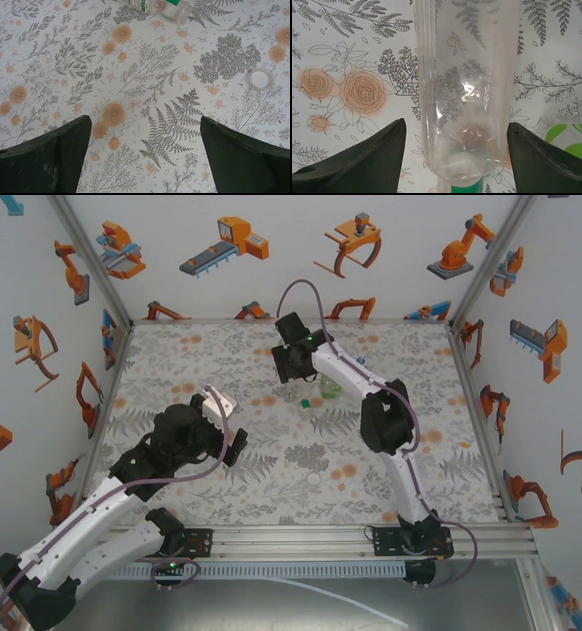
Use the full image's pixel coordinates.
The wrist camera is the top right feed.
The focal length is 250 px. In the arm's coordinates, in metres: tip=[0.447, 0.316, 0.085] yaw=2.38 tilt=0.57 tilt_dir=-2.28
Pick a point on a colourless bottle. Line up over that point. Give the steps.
Colourless bottle: pixel (464, 71)
Where the gripper would land: (460, 93)
Error right in the image ≈ 0.003 m
Error up in the image ≈ 0.020 m
Image right, in the arm's axes = (cos(yaw), sin(yaw)) = (cos(2.38), sin(2.38)) = (-0.724, 0.690)
Image up, in the arm's axes = (-sin(yaw), cos(yaw)) = (-0.690, -0.724)
Move = error right * image right + error up * image up = 0.003 * (-0.724, 0.690) + 0.020 * (-0.690, -0.724) = (-0.016, -0.012) m
New position = tip + move = (0.447, 0.316) + (-0.016, -0.012) = (0.431, 0.304) m
Length of the move = sqrt((-0.016)^2 + (-0.012)^2) = 0.02000 m
Lined up to begin with (within 0.02 m)? 0.02000 >= 0.02, so no
